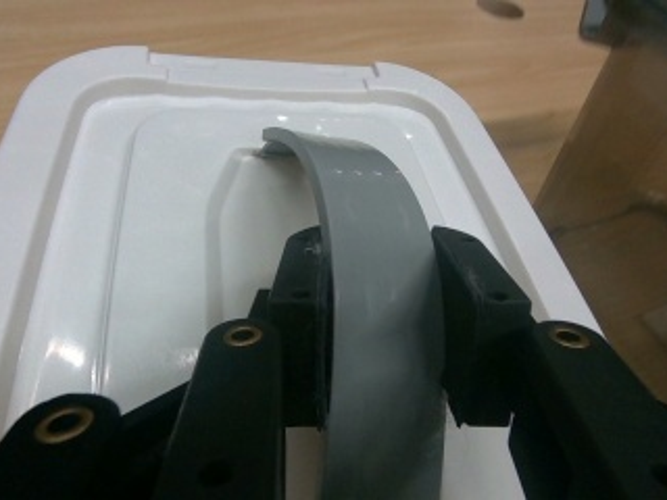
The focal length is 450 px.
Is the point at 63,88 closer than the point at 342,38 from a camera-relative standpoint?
Yes

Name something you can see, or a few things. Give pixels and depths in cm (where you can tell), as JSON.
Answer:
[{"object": "lid", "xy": [105, 228], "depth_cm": 13.1}, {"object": "handle", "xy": [369, 219]}]

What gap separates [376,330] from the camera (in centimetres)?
8.0

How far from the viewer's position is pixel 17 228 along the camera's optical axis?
11.2cm

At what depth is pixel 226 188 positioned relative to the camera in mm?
155

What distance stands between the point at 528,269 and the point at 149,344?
11.6cm

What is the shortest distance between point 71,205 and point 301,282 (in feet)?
0.292

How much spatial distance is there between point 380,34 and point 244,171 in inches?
11.16

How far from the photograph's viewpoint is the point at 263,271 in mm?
135

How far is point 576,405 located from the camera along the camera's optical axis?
0.055m

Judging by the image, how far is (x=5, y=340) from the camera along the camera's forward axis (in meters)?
0.095

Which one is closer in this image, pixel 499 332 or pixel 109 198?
pixel 499 332

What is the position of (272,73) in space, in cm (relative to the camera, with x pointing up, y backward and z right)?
(7.4, -18.9, -2.6)

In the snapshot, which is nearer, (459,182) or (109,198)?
(109,198)

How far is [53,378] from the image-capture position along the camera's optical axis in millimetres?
98

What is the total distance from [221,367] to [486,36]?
435mm

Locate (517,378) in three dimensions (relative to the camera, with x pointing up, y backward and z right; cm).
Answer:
(-2.0, -7.1, 2.9)

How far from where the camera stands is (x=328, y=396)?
0.077 metres
